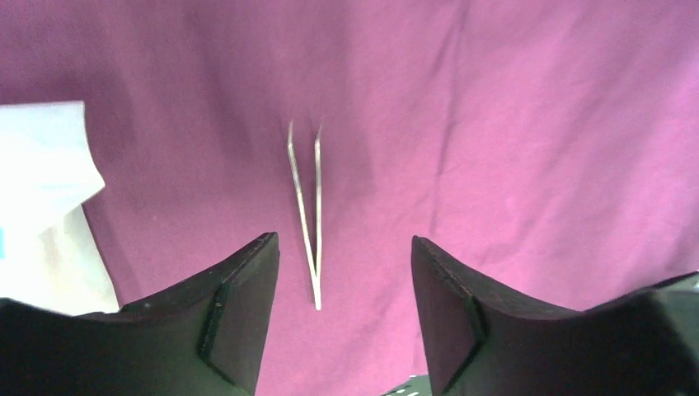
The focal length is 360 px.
Query: Let me know the depth of point <328, 348>. Use m.
Result: That's 0.242 meters.
Query: Point <227, 36> or point <487, 180>: which one is farther away from the camera?
Result: Point <487, 180> is the farther one.
Query: How far into the scene is point <21, 238>, counting from the camera in m?
Result: The depth is 0.110 meters.
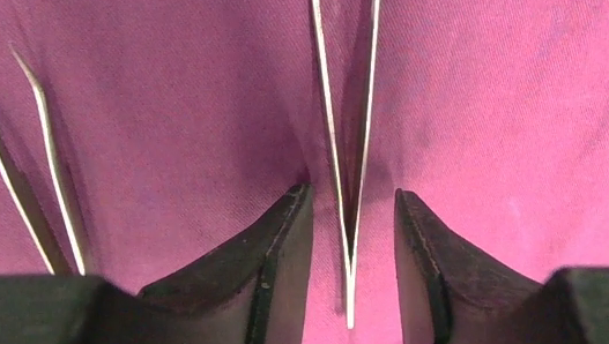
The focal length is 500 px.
Query: Let me know the depth of point <240, 292>. Use m.
Result: That's 0.077 meters.
Query: How far into the scene is point <254, 87>, counting from the camera in m?
Result: The depth is 0.129 meters.
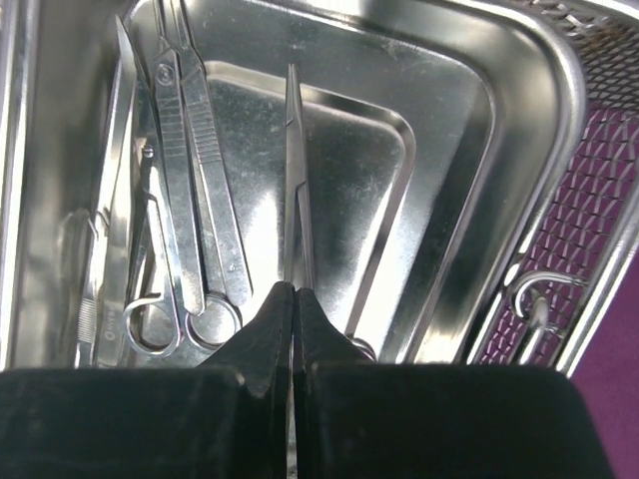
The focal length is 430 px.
Query: Let me know the depth of point <625, 453>. Use m.
Result: That's 0.204 meters.
Query: How far into the scene is point <607, 214>, counting from the camera in m?
Result: The depth is 0.116 meters.
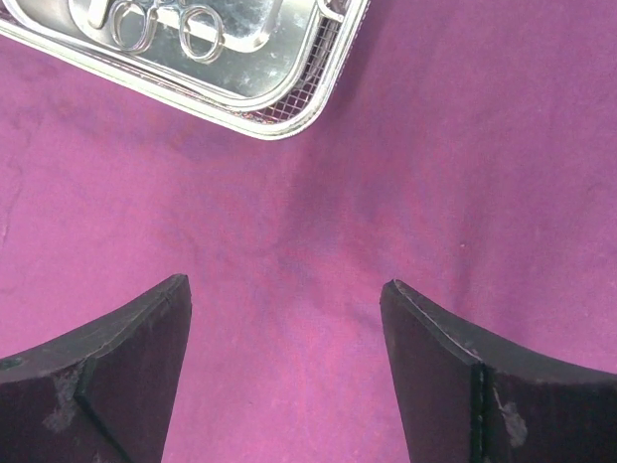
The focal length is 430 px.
Query: Let me know the depth of point <51, 350>. Use m.
Result: That's 0.082 meters.
Query: How far into the scene is point <457, 149>, counting from the camera in m?
Result: The depth is 0.240 meters.
